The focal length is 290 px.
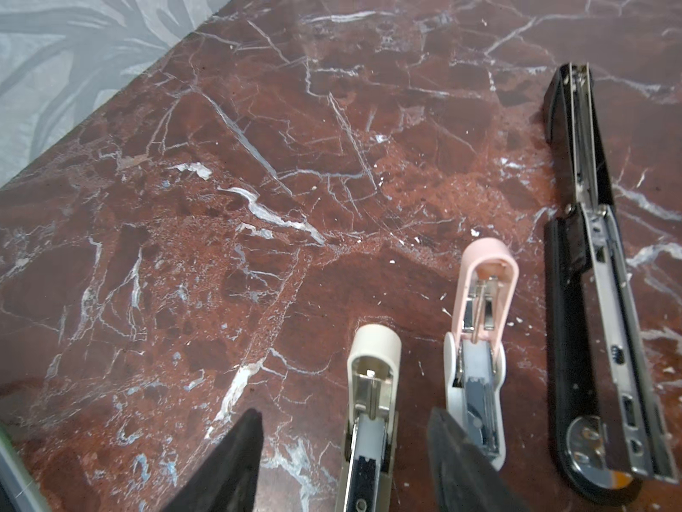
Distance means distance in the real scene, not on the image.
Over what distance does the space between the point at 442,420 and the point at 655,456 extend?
11.3 cm

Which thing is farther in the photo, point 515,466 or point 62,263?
point 62,263

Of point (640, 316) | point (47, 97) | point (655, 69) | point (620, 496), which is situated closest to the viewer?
point (620, 496)

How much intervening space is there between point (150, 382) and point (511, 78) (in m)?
0.40

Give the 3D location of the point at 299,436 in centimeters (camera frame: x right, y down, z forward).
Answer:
(-2.5, 10.1, 17.3)

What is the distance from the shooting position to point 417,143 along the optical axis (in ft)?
0.87

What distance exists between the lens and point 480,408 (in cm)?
15.1

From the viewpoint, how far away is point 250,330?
20.9 cm

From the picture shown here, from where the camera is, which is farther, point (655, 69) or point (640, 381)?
point (655, 69)

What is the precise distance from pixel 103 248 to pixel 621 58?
1.684 ft

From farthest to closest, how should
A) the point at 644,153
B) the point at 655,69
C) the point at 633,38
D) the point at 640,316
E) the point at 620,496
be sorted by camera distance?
the point at 633,38
the point at 655,69
the point at 644,153
the point at 640,316
the point at 620,496

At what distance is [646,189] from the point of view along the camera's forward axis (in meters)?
0.21

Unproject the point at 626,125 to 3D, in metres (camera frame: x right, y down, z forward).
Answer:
(0.236, -0.101, 0.237)

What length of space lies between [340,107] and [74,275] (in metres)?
0.29

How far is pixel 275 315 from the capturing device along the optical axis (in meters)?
0.21

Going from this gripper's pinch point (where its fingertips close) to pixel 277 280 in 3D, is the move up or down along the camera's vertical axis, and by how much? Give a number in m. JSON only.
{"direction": "up", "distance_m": 0.033}

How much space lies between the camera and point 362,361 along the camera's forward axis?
0.404ft

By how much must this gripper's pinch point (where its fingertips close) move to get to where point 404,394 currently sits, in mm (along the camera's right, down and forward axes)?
(39, 28, 80)

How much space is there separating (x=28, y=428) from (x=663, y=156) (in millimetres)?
501

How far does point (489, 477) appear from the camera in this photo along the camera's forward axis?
6.4 cm

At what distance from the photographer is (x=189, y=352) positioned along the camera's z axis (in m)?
0.21

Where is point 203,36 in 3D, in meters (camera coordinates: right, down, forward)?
(-0.202, -0.304, 0.429)

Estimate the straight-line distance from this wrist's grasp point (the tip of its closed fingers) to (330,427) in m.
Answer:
0.09

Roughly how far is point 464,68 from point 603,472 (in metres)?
0.33

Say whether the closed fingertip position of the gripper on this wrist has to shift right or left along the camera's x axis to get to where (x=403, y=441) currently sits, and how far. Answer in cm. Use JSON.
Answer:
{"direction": "right", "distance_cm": 3.7}

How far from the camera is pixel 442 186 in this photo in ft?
0.78
